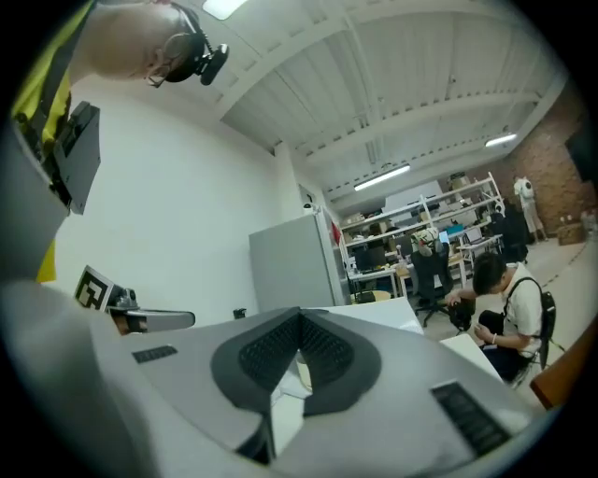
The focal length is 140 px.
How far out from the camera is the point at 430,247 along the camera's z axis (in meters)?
1.278

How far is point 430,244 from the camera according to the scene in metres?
1.281
